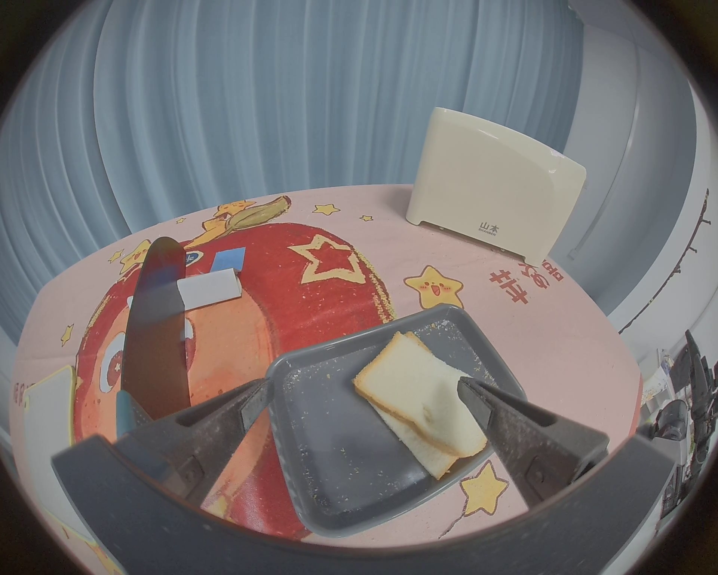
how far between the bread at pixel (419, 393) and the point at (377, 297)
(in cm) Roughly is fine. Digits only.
9
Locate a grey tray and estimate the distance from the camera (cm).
(329, 449), 9 centimetres
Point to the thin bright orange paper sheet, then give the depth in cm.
Not in this picture
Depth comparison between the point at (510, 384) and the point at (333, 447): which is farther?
point at (510, 384)
